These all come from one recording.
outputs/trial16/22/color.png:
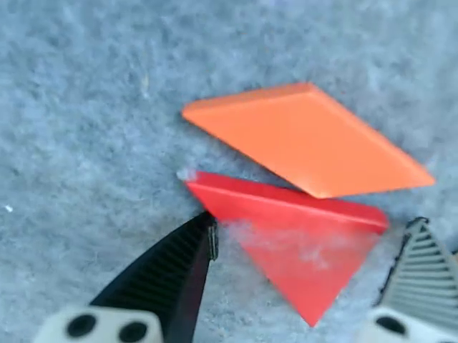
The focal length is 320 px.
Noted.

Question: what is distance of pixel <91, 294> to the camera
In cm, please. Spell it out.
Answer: Fifteen centimetres.

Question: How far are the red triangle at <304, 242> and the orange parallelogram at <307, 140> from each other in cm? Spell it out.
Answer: Four centimetres.

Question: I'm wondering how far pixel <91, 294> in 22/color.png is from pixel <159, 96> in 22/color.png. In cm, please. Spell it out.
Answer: Eleven centimetres.

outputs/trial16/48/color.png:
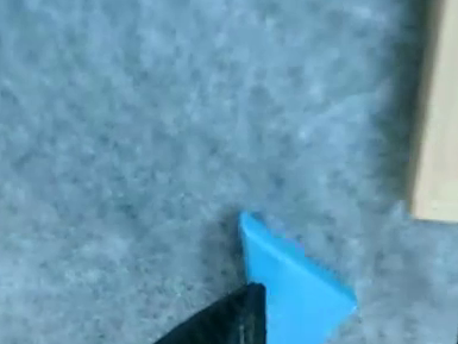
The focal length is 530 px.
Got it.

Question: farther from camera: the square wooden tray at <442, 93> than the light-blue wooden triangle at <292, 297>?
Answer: No.

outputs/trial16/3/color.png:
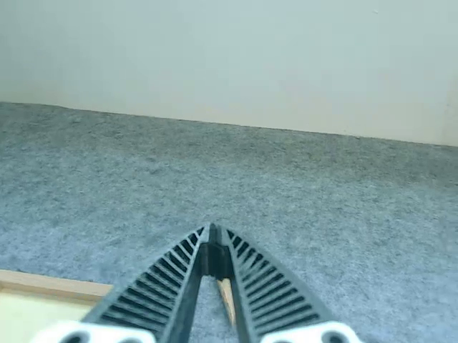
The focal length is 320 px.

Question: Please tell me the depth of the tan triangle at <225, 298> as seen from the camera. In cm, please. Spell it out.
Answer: Twenty-two centimetres.

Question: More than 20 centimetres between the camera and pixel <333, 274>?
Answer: Yes.

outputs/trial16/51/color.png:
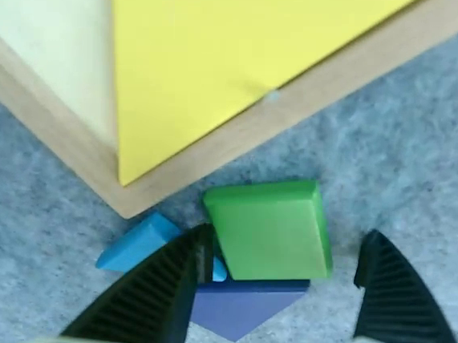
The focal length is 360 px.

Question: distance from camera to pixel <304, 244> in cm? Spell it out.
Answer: Eleven centimetres.

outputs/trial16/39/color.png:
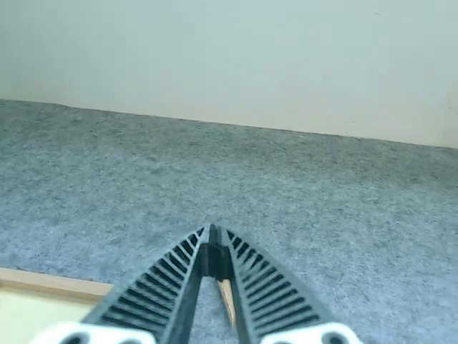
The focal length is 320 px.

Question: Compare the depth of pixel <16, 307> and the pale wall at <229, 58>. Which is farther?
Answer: The pale wall at <229, 58>.

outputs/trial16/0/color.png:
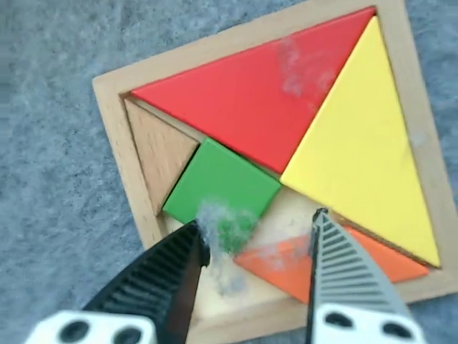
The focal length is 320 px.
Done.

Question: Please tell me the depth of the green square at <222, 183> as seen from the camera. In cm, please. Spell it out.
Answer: Thirteen centimetres.

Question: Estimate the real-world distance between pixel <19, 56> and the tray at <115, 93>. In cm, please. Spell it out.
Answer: Five centimetres.

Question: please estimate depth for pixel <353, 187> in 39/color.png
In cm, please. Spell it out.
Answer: Thirty-five centimetres.

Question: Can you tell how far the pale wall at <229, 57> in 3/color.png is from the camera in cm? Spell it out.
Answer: Forty-one centimetres.

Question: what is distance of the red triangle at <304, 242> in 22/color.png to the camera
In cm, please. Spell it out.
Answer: Eleven centimetres.

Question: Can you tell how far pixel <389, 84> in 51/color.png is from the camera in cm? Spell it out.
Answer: Nine centimetres.

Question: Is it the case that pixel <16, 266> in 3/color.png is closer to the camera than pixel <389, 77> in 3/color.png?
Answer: Yes.

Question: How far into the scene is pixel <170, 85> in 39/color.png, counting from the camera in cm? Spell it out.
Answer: Forty-five centimetres.

